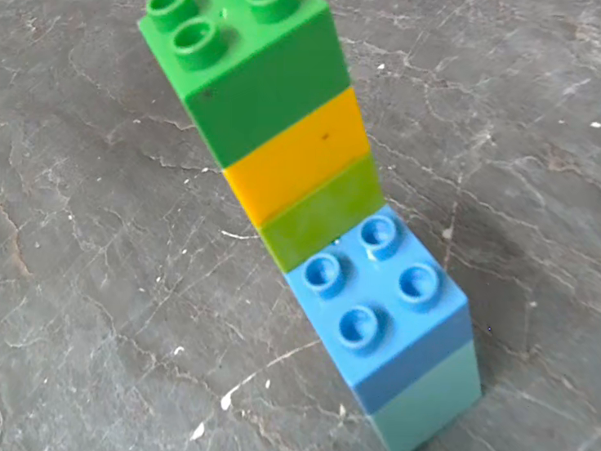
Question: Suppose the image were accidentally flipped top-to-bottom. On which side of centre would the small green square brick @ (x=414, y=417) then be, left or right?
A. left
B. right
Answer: B

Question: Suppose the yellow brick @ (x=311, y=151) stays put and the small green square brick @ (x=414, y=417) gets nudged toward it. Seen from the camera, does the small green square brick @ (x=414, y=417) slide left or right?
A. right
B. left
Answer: B

